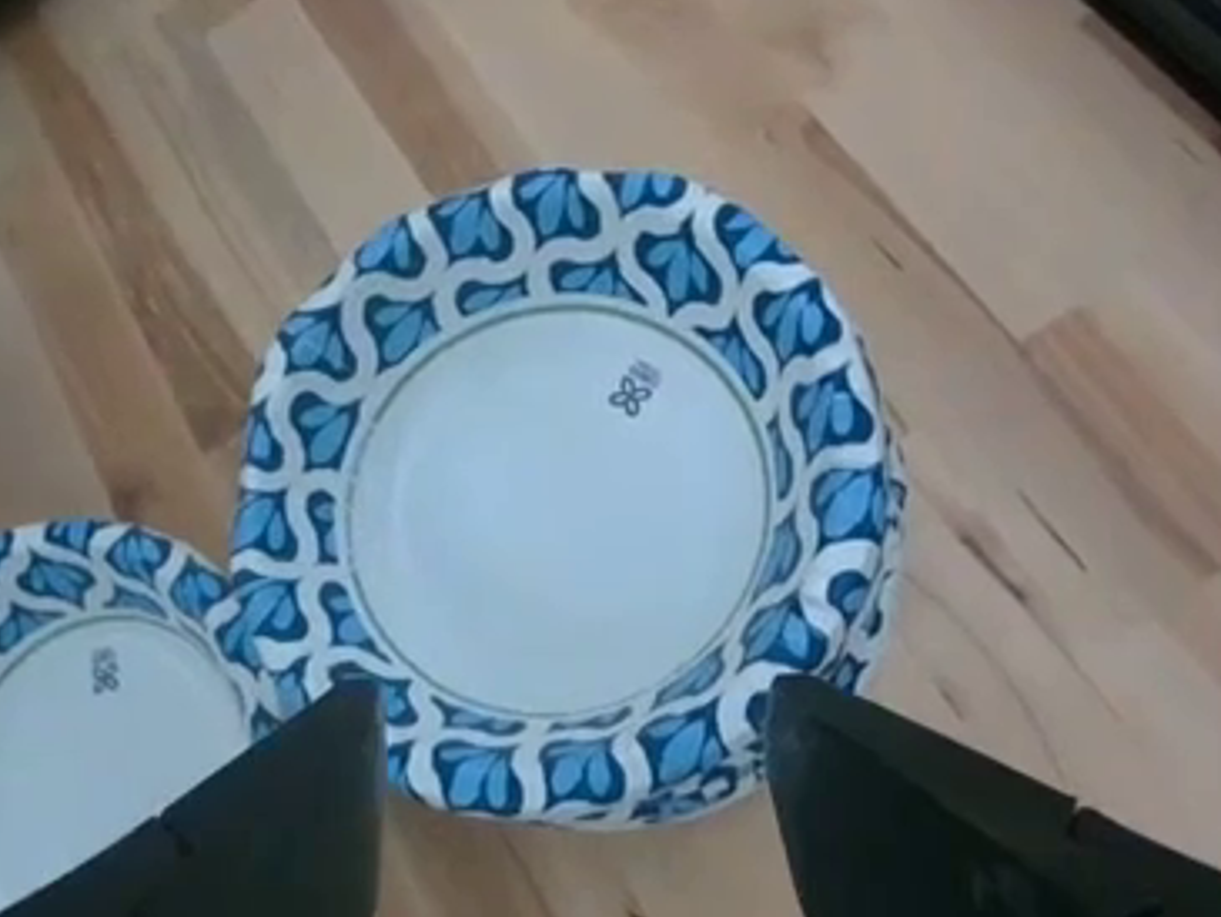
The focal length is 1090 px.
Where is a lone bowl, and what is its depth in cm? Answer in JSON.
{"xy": [550, 493], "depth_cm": 34.2}
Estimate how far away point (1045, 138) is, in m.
0.367
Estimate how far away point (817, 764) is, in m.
0.091
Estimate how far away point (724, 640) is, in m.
0.299
